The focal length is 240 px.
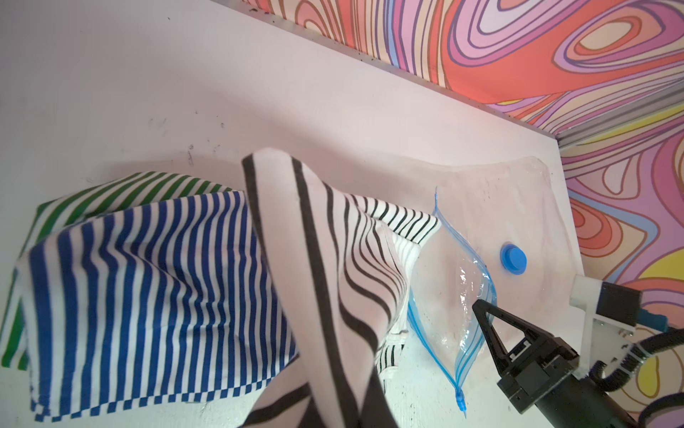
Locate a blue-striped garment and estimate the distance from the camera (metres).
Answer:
(147,278), 0.164 metres

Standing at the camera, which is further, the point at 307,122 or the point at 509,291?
the point at 509,291

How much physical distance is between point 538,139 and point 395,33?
452mm

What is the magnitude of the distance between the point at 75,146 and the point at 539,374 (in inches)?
19.19

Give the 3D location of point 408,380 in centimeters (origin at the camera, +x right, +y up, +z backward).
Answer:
(8.7, -21.1, -31.8)

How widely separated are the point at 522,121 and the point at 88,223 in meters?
0.793

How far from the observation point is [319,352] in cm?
6.9

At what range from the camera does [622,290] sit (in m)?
0.222

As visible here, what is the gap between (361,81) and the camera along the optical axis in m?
0.393

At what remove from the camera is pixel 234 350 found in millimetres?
207

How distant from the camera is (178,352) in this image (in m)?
0.188

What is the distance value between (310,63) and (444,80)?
0.948 ft

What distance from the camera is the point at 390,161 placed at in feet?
1.259

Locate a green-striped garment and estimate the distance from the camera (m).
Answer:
(110, 189), 0.189 m

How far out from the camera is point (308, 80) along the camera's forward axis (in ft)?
1.155

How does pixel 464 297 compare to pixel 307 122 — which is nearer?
pixel 307 122

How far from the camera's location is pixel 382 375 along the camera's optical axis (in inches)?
11.45

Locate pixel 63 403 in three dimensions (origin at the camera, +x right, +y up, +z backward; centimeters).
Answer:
(-18.2, -11.7, -15.6)

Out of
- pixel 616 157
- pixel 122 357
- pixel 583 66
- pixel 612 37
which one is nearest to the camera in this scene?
pixel 122 357
